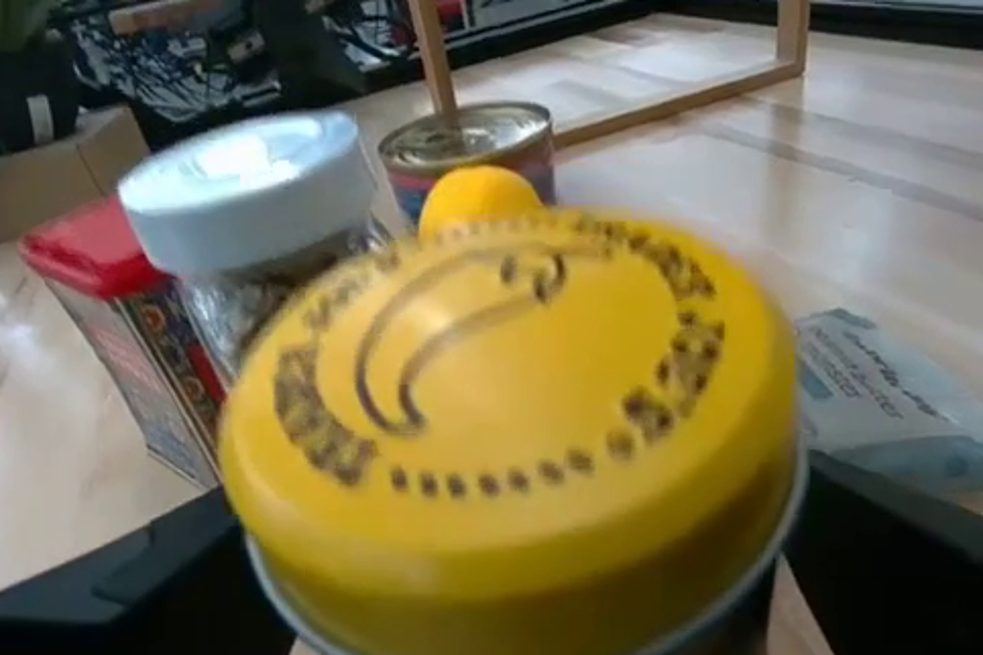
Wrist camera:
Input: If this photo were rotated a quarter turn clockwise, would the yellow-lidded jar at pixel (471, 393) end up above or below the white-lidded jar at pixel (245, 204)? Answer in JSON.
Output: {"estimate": "below"}
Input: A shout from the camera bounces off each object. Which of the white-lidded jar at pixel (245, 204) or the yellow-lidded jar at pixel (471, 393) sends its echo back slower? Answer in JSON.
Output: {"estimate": "the white-lidded jar"}
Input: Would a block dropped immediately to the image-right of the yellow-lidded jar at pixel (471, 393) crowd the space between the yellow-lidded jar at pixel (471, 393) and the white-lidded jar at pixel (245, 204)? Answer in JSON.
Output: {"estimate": "no"}
